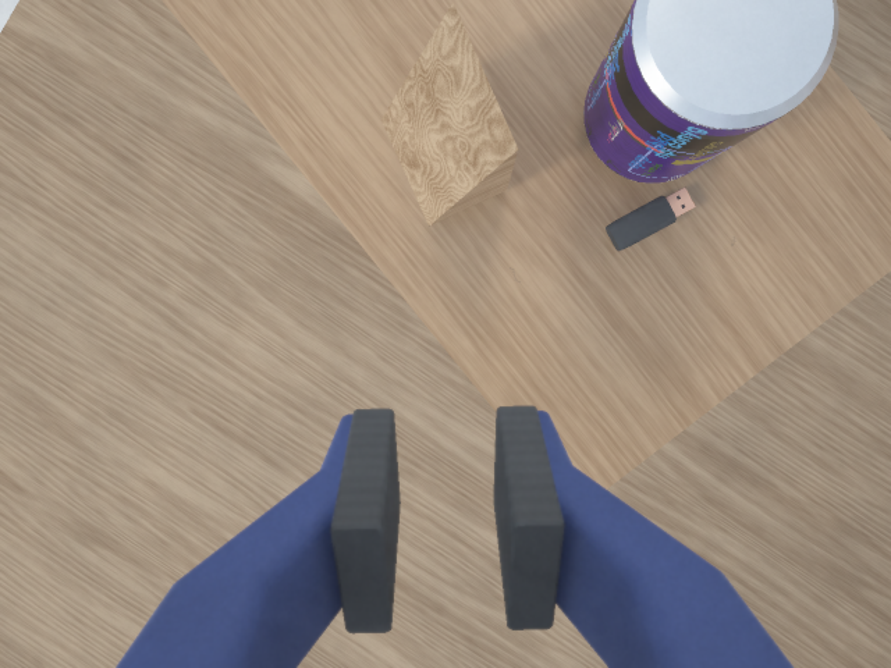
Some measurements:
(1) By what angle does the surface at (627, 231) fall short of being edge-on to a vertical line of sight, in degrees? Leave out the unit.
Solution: 89
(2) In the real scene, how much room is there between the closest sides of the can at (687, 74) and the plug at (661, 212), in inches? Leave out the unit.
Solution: 0.2
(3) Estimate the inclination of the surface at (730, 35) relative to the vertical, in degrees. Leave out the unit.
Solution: 90
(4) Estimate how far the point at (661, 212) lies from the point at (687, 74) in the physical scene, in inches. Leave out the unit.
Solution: 4.3
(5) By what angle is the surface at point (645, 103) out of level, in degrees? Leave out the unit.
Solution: 90
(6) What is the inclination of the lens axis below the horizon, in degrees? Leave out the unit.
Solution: 86
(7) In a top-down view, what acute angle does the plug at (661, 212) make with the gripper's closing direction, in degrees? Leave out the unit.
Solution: 27
